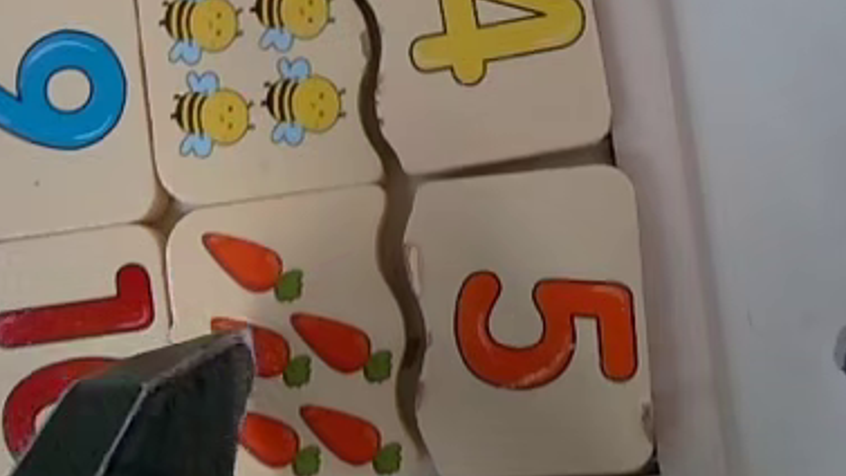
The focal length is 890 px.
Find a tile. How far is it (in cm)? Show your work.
Pixel: (254, 28)
Edge pixels: (147, 69), (367, 39)
Span in pixels = √((367 - 147)² + (69 - 39)²) = 222 px
Physical span ≈ 2.8 cm
Distance = focal length × physical span / span in pixels = 890 × 2.8 / 222 = 11.2 cm
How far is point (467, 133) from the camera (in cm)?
10.8
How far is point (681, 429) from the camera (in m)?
0.112
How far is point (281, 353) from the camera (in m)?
0.109
